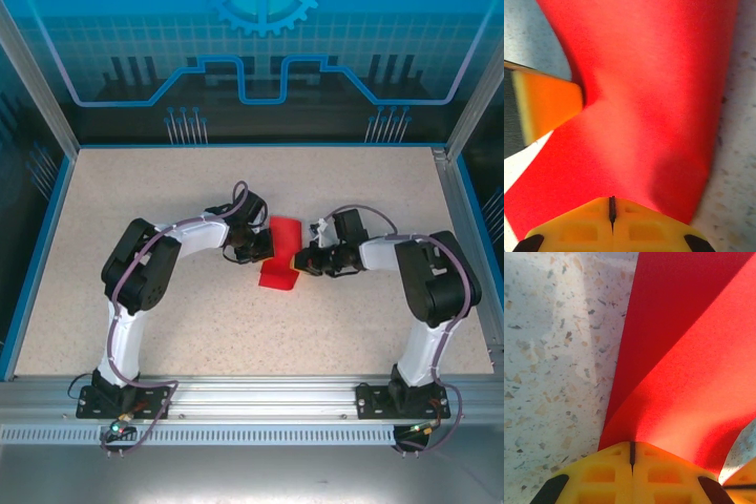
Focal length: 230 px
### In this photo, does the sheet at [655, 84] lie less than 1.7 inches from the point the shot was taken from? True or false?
False

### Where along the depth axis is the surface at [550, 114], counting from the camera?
Approx. 4.2 inches

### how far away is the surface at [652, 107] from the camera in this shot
Approx. 3.5 inches

